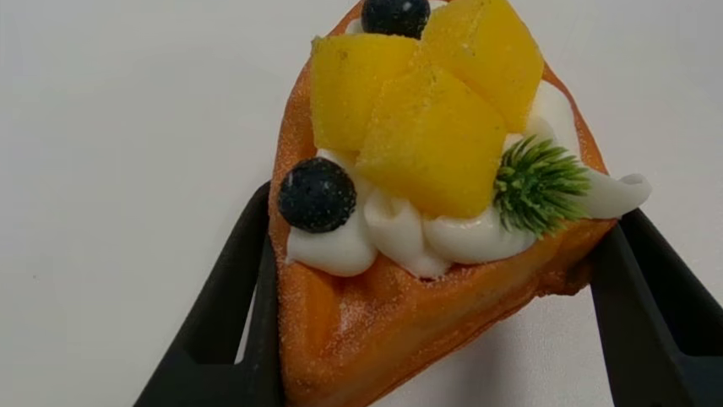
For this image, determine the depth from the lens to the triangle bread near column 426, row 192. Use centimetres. 8.5
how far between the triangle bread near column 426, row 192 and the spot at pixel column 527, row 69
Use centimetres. 3.0
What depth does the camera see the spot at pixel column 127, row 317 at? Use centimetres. 16.5
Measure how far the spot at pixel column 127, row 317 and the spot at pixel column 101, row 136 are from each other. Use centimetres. 7.0
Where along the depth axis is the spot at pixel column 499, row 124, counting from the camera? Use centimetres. 8.9
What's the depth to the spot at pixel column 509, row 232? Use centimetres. 8.8
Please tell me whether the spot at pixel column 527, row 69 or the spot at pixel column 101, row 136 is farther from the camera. spot at pixel column 101, row 136
